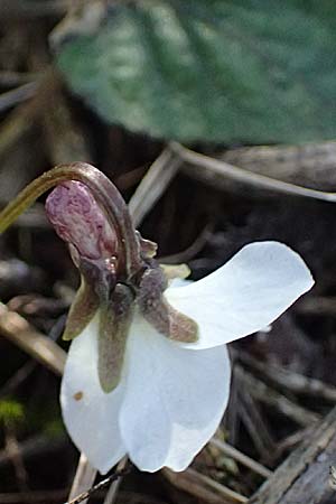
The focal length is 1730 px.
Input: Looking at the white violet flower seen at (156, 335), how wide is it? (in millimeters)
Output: A gripper closing on the white violet flower seen at (156, 335) needs an opening of about 17 millimetres.
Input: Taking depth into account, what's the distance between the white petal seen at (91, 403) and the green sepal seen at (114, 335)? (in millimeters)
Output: The distance from the white petal seen at (91, 403) to the green sepal seen at (114, 335) is 4 millimetres.
